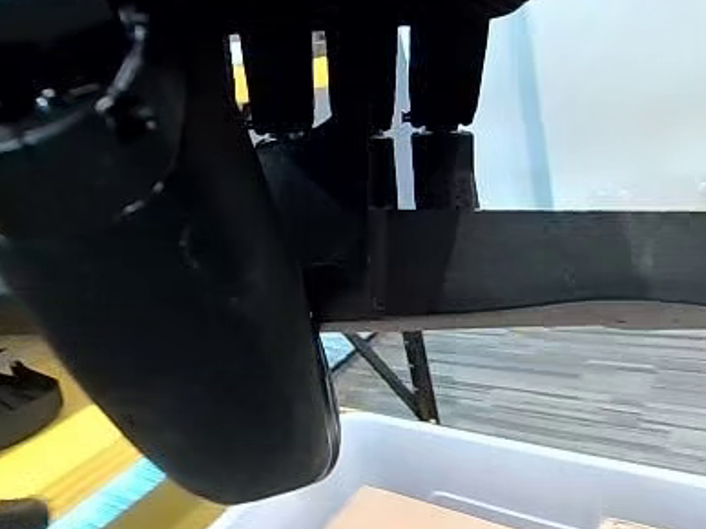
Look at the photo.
pixel (416, 68) depth beyond pixel (174, 431): 21mm
pixel (247, 456) depth from viewpoint: 89mm
3D dist pixel (393, 196) to pixel (174, 429): 59mm
